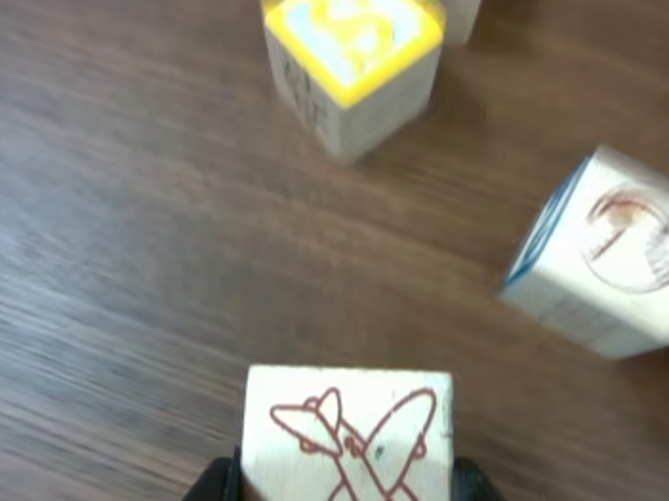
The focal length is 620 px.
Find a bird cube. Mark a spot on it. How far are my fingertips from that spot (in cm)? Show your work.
Where the fingertips would meet: at (349, 489), depth ≈ 9.5 cm
Bird cube: at (612, 271), depth ≈ 11.9 cm
Forward = object depth - fingertip depth = 11.9 - 9.5 = 2.4 cm
Right of the fingertips ≈ 5.1 cm
Down from the fingertips ≈ -3.3 cm
Straight-line distance = √(forward² + right² + down²) = √(2.4² + 5.1² + (-3.3)²) = 6.5 cm
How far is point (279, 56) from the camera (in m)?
0.139
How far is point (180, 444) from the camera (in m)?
0.138
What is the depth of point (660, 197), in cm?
12.3
